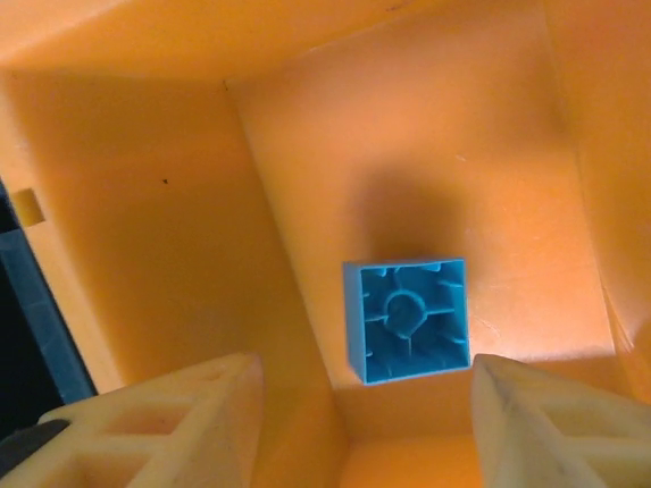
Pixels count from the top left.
Report fingertip-to-yellow bin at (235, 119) range. Report lengths in inches. Leave out the unit.
Answer:
3.6
What is the fingertip distance to the glossy blue lego (inches)? Leave out the unit.
Answer:
1.5
